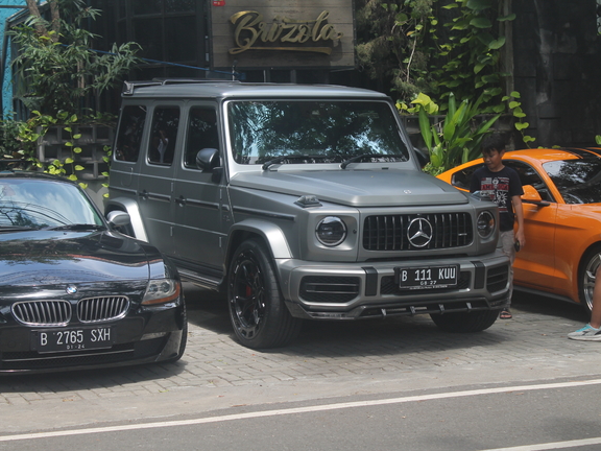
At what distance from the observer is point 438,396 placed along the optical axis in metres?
5.98

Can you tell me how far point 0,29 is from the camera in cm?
2733

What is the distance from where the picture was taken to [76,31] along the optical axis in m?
14.8

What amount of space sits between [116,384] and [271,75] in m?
12.2

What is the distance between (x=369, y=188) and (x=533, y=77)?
9104mm

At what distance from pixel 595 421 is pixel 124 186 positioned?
5.92m

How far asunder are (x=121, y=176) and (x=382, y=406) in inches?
199

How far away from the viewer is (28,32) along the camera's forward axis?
14.8 meters

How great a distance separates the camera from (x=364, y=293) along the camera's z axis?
6784mm

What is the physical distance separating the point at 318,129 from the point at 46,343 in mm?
3341

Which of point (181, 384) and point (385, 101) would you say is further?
point (385, 101)

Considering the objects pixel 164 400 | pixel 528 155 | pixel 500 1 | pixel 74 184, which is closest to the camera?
pixel 164 400

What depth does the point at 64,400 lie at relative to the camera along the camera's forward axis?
19.6ft

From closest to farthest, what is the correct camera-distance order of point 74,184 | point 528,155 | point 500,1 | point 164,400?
point 164,400 → point 74,184 → point 528,155 → point 500,1

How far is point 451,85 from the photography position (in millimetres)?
15903

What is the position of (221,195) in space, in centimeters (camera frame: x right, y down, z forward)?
(-69, -26, 793)

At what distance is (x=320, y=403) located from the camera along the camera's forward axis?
583cm

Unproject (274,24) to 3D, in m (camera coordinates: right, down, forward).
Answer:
(-0.42, -3.31, 14.83)

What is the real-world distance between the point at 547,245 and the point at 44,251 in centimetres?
479

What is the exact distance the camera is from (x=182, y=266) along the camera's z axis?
28.6ft

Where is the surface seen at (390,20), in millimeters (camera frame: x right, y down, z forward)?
(1741, -3956, 17399)

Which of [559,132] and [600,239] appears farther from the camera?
[559,132]
